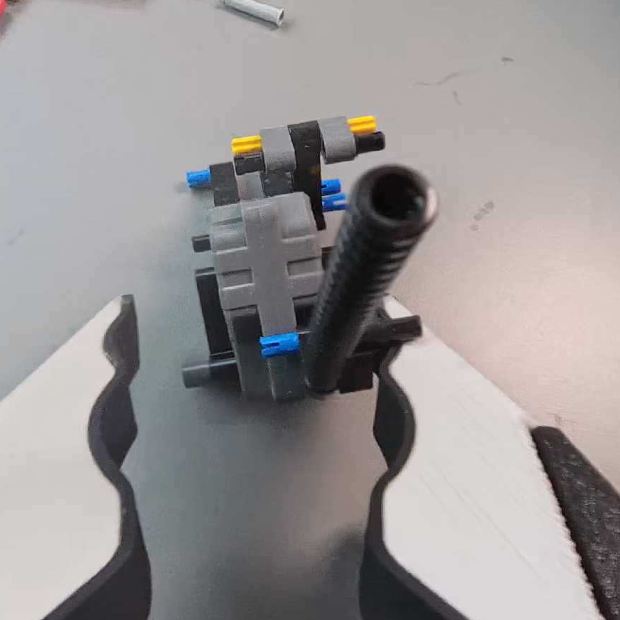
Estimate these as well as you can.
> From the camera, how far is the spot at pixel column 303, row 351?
0.119 m.
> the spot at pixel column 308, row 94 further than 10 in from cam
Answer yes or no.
No.
